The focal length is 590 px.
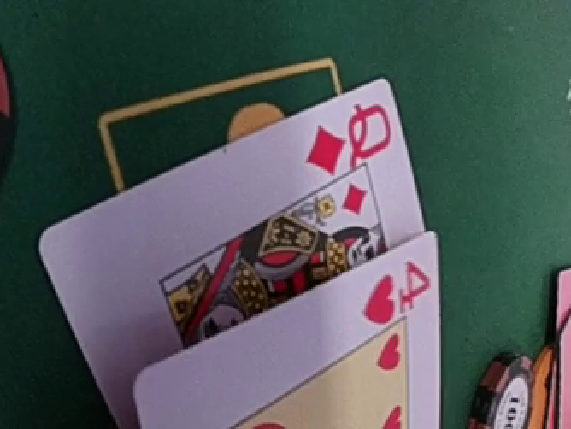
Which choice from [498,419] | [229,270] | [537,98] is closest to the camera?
[229,270]

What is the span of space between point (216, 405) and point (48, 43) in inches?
2.45

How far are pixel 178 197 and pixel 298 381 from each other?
4.1 centimetres

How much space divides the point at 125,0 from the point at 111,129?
21 mm

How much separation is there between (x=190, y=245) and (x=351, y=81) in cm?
5.4

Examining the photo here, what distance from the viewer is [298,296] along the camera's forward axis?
0.11m

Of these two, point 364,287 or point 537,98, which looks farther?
point 537,98

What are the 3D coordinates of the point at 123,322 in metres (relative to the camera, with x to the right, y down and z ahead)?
(-0.025, 0.017, 0.087)

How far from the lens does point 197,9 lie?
96mm

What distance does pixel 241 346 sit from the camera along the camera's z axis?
95 mm

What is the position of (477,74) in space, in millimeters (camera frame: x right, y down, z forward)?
(57, -41, 165)

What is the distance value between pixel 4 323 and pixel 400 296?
0.280 feet

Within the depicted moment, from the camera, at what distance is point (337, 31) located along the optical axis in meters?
0.12

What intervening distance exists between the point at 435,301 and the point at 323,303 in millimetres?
44

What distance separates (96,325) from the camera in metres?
0.08

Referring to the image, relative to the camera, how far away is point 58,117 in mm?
79

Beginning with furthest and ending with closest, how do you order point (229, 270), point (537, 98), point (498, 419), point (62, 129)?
point (537, 98)
point (498, 419)
point (229, 270)
point (62, 129)

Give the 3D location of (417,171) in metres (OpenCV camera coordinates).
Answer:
(0.032, -0.010, 0.142)

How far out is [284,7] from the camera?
11.0 centimetres

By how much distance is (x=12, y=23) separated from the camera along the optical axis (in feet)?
0.24

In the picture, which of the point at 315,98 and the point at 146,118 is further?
the point at 315,98

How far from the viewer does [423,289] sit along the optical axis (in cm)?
13.7

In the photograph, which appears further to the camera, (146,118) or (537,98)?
(537,98)
